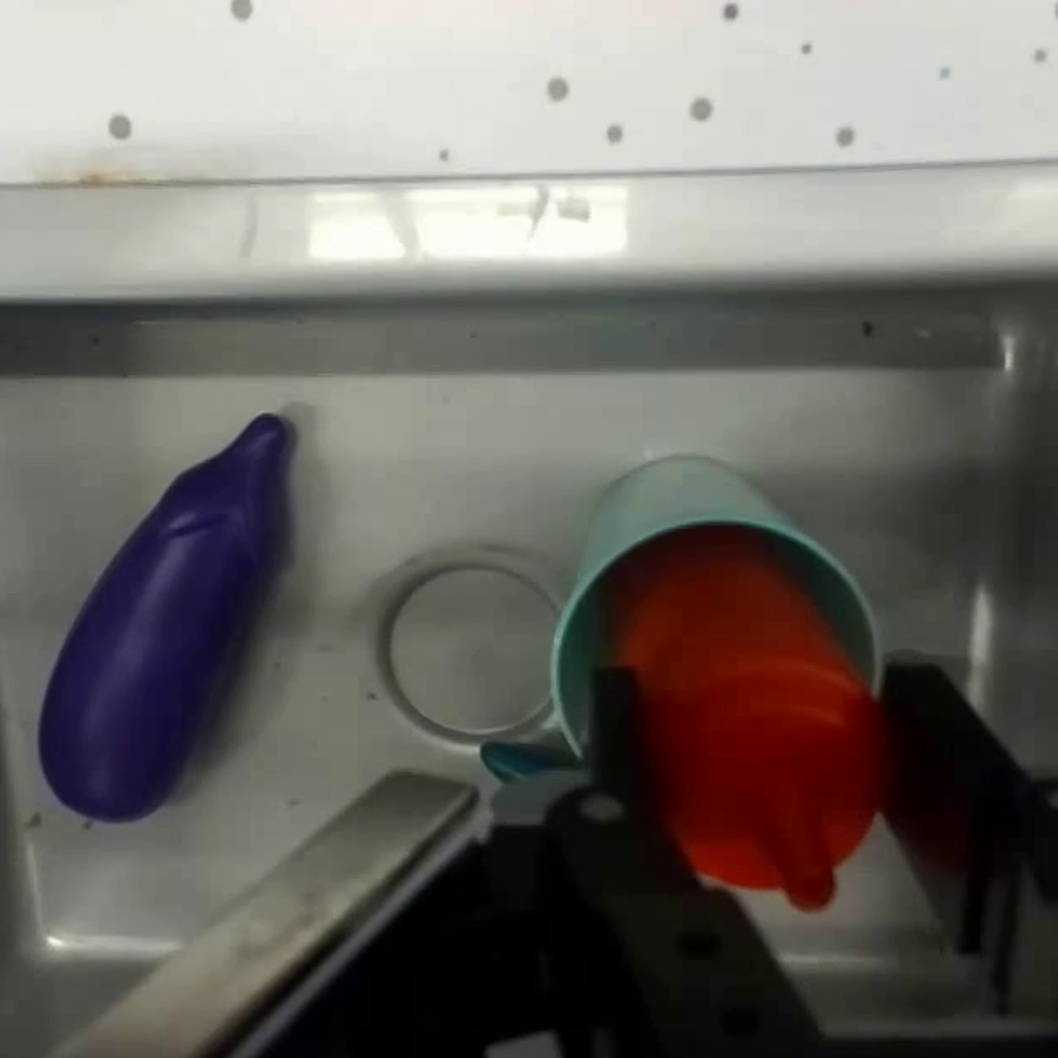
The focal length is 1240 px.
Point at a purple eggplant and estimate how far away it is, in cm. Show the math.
Position in the image: (161, 634)
Endpoints: (74, 809), (271, 415)
Span in pixels = √((271 - 74)² + (809 - 415)²) = 441 px
Physical span ≈ 8.8 cm
Depth = focal length · physical span / span in pixels = 1240 · 8.8 / 441 = 24.7 cm
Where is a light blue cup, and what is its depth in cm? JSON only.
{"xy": [671, 496], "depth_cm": 21.2}
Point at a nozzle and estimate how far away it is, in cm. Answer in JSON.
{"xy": [796, 852], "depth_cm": 15.4}
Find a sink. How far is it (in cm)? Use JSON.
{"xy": [169, 237], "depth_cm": 16.8}
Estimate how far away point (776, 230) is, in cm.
16.1
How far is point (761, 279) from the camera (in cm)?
16.4
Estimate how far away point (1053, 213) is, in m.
0.16
